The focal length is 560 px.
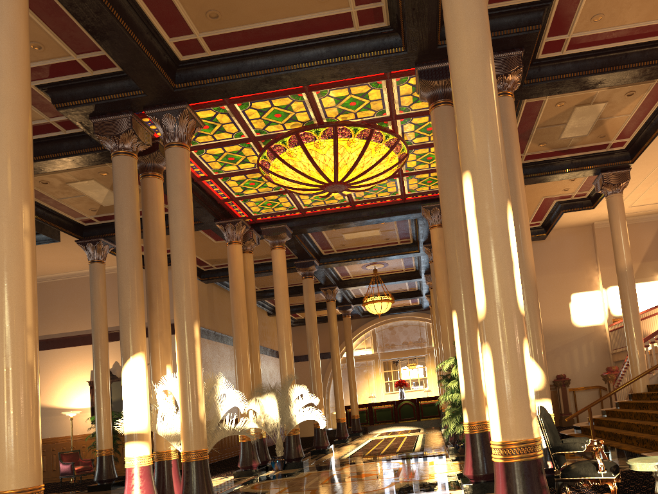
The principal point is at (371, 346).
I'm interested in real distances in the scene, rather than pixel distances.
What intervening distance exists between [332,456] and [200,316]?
6.56 m

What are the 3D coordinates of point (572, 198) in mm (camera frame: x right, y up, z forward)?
(5287, 3957, 14933)

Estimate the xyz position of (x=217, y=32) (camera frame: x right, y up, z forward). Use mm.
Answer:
(-2035, 3994, 7111)

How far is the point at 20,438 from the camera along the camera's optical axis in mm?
4415

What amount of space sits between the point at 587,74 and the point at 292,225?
7.81m

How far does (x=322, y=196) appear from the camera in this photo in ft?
38.8

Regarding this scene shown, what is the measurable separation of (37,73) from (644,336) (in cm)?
1426

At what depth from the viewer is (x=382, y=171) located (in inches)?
430

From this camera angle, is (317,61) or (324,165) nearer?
(317,61)

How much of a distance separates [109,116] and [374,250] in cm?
1034

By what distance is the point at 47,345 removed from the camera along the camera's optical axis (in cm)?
1708

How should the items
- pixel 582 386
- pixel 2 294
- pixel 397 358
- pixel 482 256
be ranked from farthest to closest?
pixel 397 358 > pixel 582 386 > pixel 2 294 > pixel 482 256

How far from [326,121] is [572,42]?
402 centimetres

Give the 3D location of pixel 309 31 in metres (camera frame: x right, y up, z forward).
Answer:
(-0.89, 4.11, 7.29)

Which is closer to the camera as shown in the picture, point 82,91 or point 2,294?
point 2,294

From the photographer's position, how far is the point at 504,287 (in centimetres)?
409

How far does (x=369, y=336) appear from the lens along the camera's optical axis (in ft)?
97.6

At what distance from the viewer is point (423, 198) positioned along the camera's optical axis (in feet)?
44.8

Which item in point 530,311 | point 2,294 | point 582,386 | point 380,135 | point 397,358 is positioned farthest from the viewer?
point 397,358

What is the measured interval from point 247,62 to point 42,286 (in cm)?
1302

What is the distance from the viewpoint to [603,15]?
24.9 ft

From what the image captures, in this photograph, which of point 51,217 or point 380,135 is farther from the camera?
point 51,217

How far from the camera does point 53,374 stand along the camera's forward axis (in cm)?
1700
